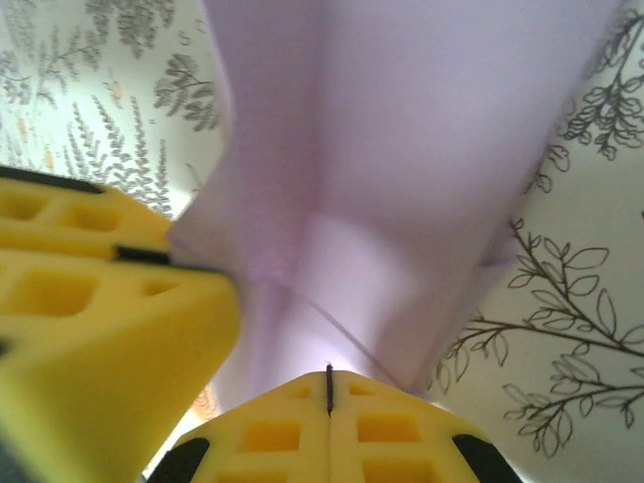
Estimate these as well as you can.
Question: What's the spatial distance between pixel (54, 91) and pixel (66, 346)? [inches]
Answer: 9.5 inches

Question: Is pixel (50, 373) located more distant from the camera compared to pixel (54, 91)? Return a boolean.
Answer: False

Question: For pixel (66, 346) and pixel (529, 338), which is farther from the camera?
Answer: Pixel (529, 338)

